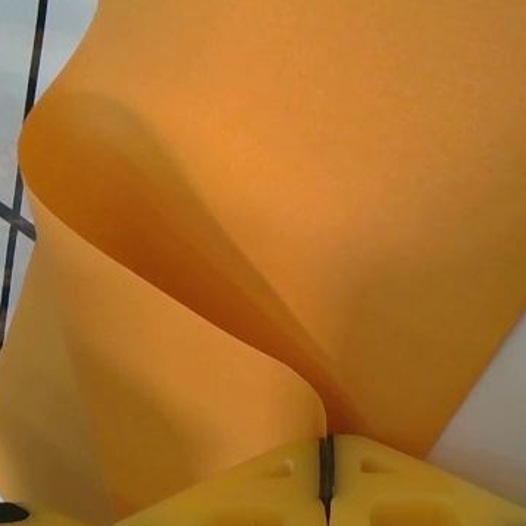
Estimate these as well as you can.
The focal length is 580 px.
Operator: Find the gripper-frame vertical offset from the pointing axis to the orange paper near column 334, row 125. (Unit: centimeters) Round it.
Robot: up by 5 cm
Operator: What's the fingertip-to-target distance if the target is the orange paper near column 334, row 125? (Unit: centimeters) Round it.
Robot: approx. 5 cm
